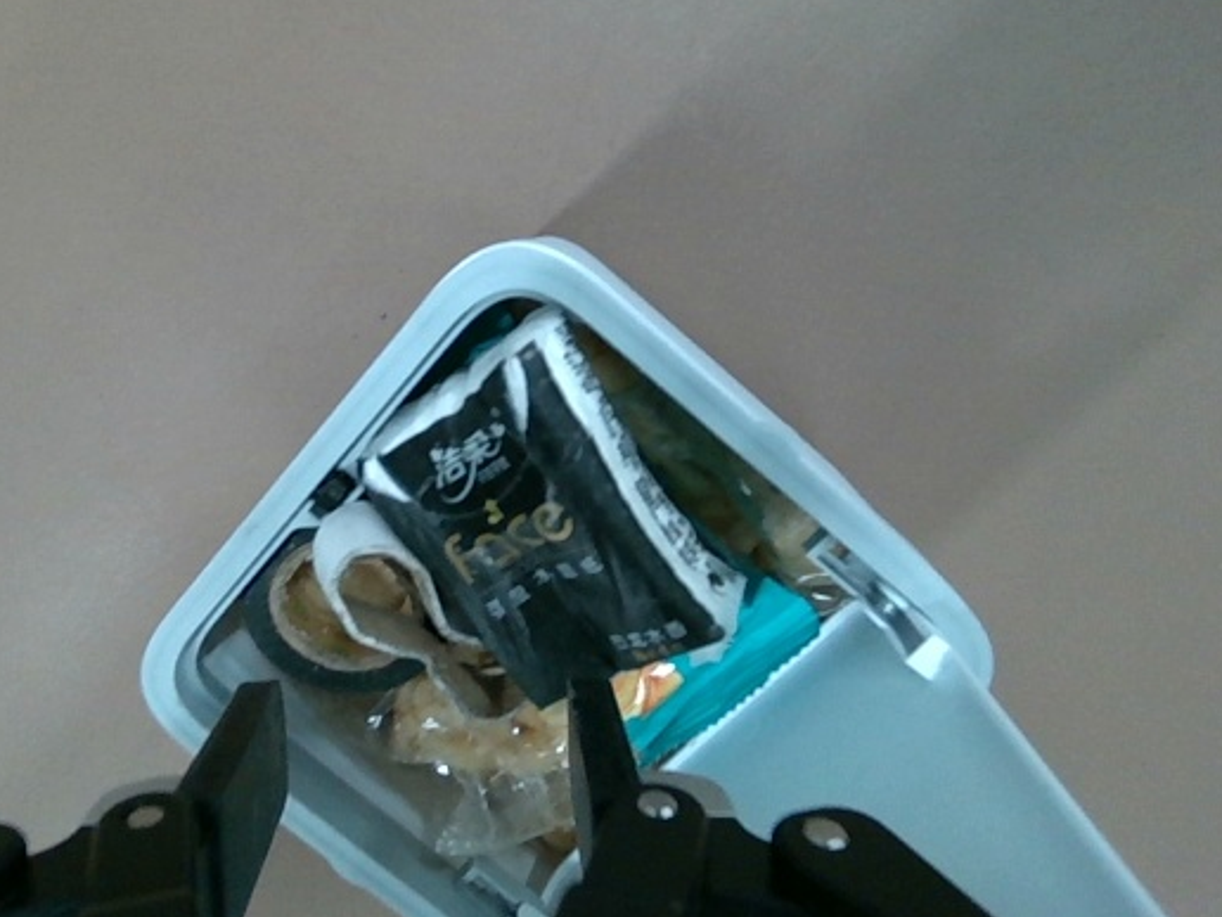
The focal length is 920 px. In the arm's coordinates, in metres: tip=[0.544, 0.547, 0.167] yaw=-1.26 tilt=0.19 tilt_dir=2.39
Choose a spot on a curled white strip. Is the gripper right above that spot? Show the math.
Curled white strip: pixel (372, 565)
Spot straight below the gripper: (454, 645)
Gap right in the image ~ -0.020 m
Gap up in the image ~ 0.013 m
Image right, in the arm's axes = (cos(yaw), sin(yaw)) = (cos(-1.26), sin(-1.26)) = (0.306, -0.952)
Image up, in the arm's axes = (-sin(yaw), cos(yaw)) = (0.952, 0.306)
Move = gap right * image right + gap up * image up = -0.020 * (0.306, -0.952) + 0.013 * (0.952, 0.306) = (0.006, 0.023) m
New position = tip + move = (0.544, 0.547) + (0.006, 0.023) = (0.550, 0.570) m
Length of the move = sqrt(0.006**2 + 0.023**2) = 0.024 m
Lined up (within 0.02 m)? 0.024 >= 0.02, so no
